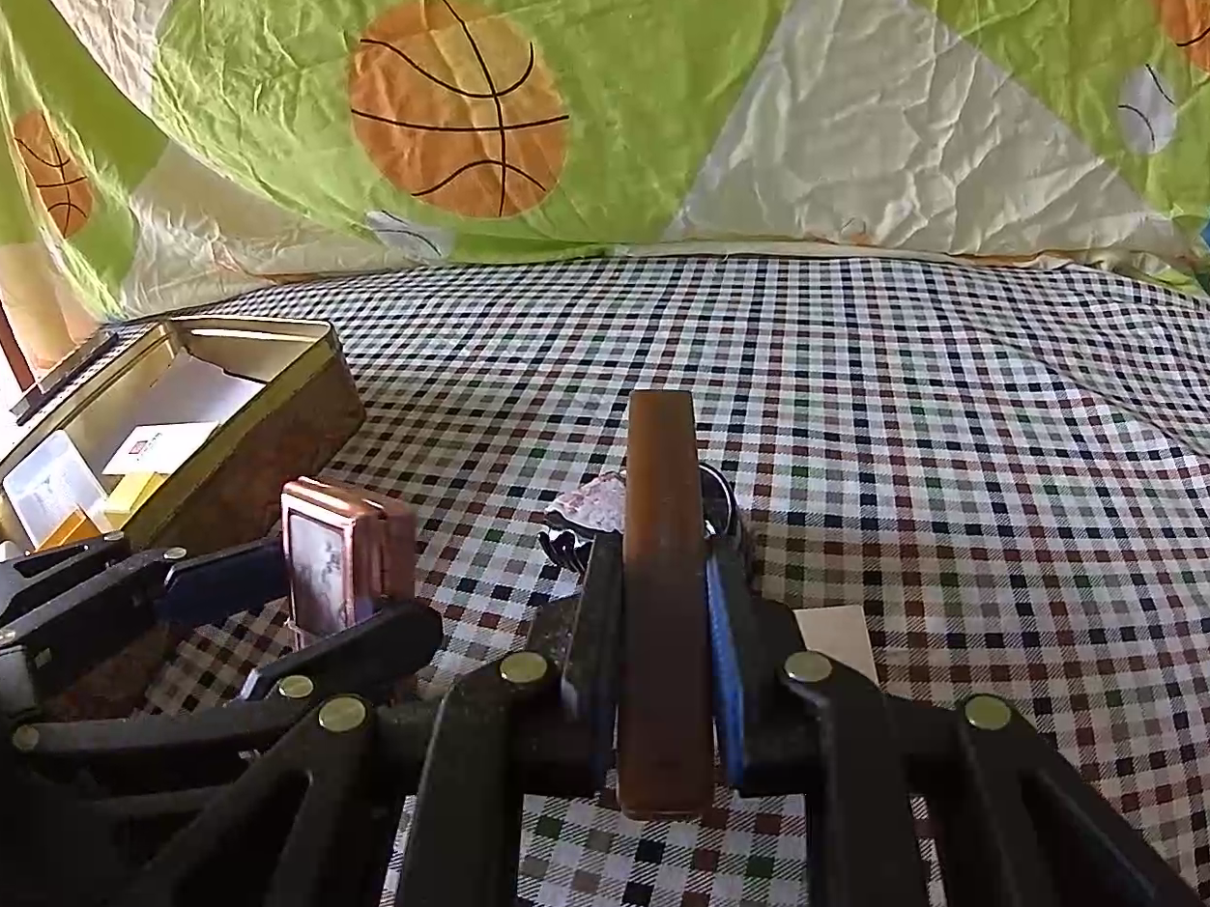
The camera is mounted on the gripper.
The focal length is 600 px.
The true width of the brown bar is 1.4 cm.
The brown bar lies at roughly 8.8 cm from the camera.
